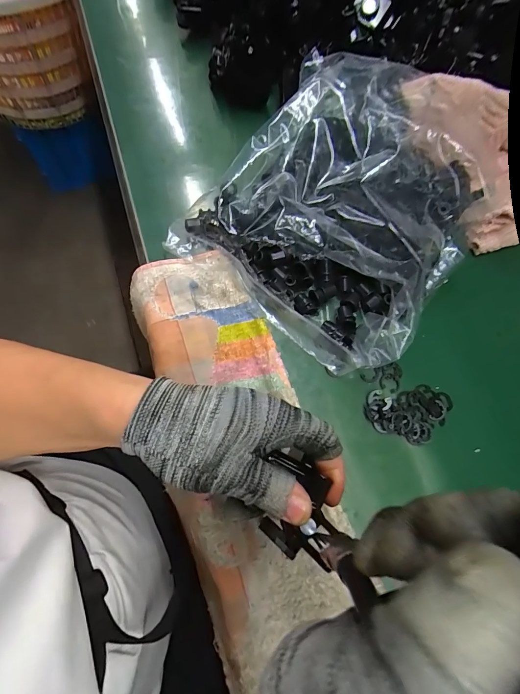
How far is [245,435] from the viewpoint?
0.195 meters

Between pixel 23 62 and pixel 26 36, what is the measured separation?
55 millimetres

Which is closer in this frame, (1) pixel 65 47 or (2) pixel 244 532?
(2) pixel 244 532

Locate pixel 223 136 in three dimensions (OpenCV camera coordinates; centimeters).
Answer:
(-4.5, -25.7, 40.9)

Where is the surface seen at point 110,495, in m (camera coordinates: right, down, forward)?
(-0.142, 0.141, 0.318)

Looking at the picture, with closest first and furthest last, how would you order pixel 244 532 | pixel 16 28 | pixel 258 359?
1. pixel 244 532
2. pixel 258 359
3. pixel 16 28

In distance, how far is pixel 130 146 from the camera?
1.349ft

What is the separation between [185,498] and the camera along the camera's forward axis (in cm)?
35.4

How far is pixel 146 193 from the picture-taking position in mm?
390

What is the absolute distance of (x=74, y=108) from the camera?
3.025 ft

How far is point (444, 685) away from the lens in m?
0.072

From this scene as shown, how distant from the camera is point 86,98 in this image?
0.903 m

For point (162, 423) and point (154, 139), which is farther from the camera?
point (154, 139)

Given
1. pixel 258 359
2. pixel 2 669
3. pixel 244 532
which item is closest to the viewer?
pixel 2 669

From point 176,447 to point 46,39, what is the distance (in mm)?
1081

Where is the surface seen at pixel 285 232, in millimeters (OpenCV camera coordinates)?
(23, -102, 297)

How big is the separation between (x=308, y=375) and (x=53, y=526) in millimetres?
230

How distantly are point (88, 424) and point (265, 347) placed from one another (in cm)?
16.4

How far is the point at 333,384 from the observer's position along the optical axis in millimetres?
323

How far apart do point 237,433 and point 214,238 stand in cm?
22.1

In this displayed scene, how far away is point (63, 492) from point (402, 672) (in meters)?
0.300

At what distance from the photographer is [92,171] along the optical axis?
3.838 ft

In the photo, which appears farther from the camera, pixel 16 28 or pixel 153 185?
pixel 16 28
